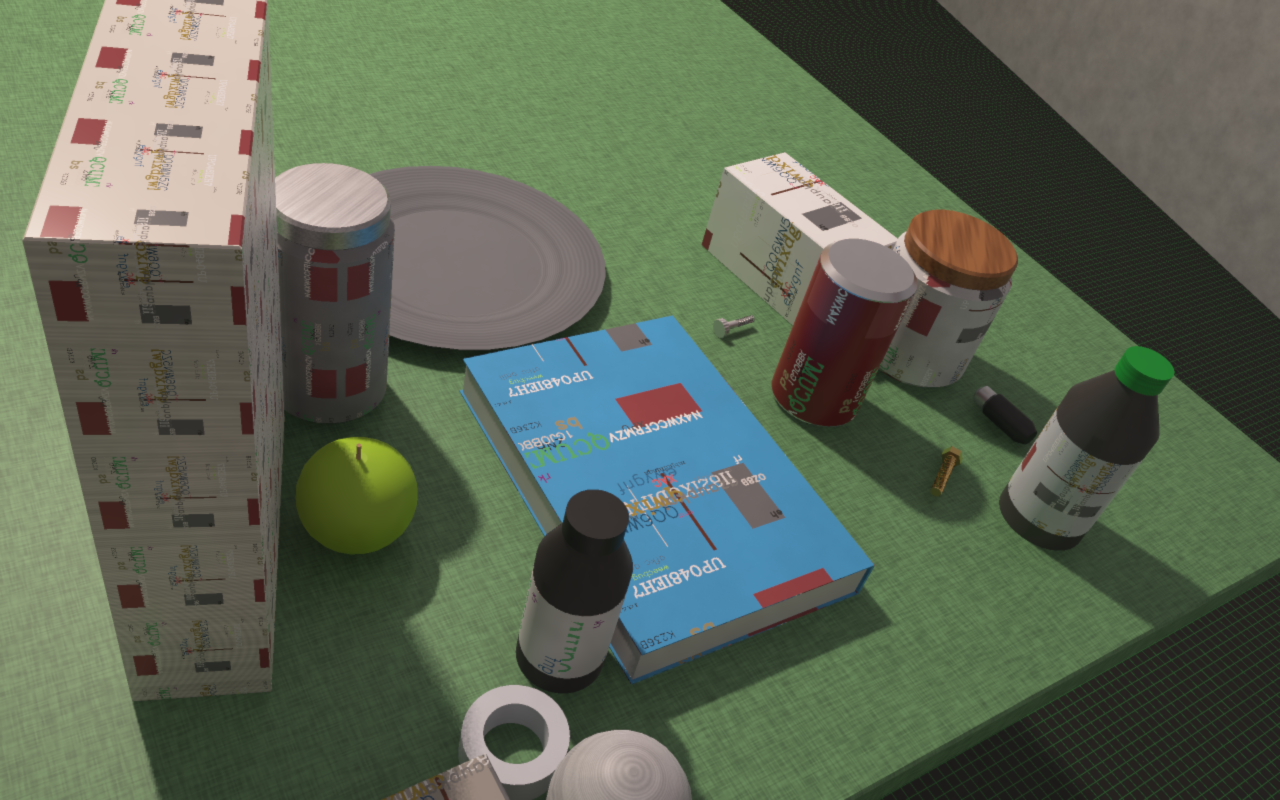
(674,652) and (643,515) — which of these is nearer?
(674,652)

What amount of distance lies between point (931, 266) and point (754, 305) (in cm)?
15.1

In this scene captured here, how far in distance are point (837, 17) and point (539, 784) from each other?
11.749 feet

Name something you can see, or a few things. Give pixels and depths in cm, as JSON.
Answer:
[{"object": "bolt", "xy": [726, 326], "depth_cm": 78.9}, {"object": "bottle", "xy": [1087, 452], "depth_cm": 64.9}]

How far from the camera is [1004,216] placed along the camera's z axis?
2866 millimetres

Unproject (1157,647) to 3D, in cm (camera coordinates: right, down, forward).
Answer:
(90.8, 43.4, 184.5)

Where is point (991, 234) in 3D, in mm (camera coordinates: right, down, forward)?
(258, -121, 771)

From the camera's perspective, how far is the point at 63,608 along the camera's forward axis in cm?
53.1

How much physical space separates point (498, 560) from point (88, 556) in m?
0.216

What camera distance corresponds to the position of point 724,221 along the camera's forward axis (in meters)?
0.851

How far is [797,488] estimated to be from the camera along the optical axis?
65.6 centimetres

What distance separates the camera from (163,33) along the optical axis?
1.394 feet

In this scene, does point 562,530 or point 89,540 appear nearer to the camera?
point 562,530

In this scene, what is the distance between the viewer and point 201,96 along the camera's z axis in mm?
397

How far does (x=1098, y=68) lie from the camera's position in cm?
327.5

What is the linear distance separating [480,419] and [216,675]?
0.777ft

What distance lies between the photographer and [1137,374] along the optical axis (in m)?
0.622

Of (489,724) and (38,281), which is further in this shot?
(489,724)
